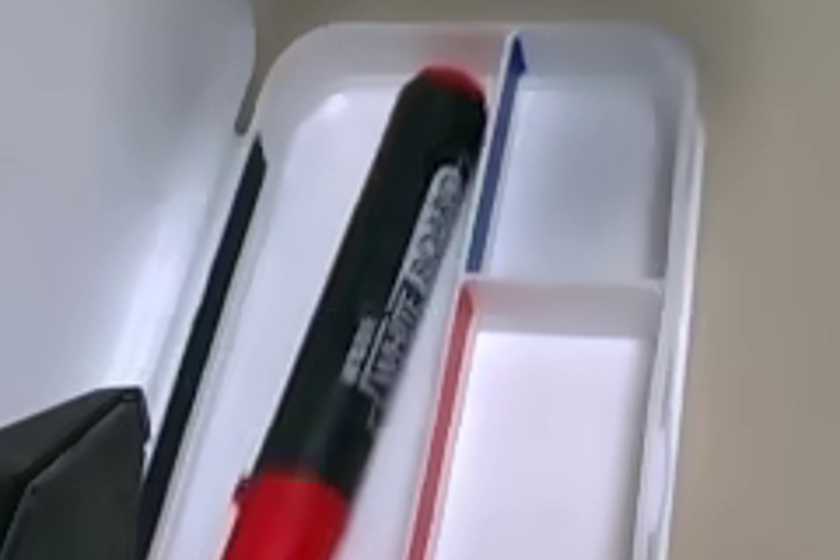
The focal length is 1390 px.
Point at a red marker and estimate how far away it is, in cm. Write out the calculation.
Pixel: (295, 502)
Endpoints: (299, 359), (391, 393)
Size in pixels = √((391 - 299)² + (393 - 359)²) = 98 px
True size ≈ 1.7 cm
Depth = focal length · true size / size in pixels = 1390 · 1.7 / 98 = 24.1 cm
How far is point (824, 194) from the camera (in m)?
0.258
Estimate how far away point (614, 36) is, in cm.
27.2
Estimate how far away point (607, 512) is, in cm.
22.4
